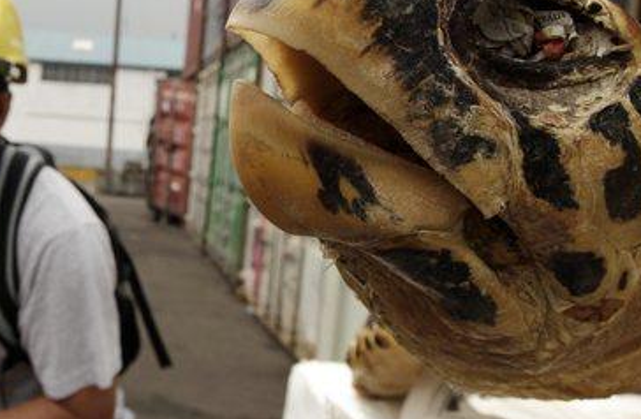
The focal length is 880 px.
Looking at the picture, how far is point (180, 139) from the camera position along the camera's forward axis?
488 inches

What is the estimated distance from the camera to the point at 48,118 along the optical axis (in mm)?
27467

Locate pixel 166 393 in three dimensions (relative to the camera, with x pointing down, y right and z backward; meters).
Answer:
(0.94, -0.79, -4.39)

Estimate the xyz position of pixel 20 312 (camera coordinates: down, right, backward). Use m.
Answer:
(0.15, -0.45, -1.26)

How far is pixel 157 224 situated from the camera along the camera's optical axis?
517 inches

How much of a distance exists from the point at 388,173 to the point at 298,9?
0.31ft

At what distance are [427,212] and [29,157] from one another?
1.04 m

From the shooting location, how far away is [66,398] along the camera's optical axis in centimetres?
126

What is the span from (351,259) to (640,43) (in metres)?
0.20

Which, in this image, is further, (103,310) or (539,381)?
(103,310)

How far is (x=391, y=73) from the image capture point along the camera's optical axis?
0.46m

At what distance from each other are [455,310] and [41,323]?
0.87m

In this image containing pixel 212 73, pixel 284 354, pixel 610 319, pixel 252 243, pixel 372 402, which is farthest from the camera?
pixel 212 73

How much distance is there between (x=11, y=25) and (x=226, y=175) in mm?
6981

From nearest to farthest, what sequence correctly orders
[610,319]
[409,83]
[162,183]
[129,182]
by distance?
[409,83], [610,319], [162,183], [129,182]

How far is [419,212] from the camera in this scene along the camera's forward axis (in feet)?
1.57

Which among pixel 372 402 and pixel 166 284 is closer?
pixel 372 402

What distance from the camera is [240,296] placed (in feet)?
23.6

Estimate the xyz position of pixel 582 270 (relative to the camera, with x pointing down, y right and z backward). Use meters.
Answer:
(0.04, 0.15, -0.53)

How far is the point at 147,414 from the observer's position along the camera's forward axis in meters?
4.00

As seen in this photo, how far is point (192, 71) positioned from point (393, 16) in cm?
1237

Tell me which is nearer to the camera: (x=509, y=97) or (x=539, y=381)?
(x=509, y=97)

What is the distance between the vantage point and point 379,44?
0.46m
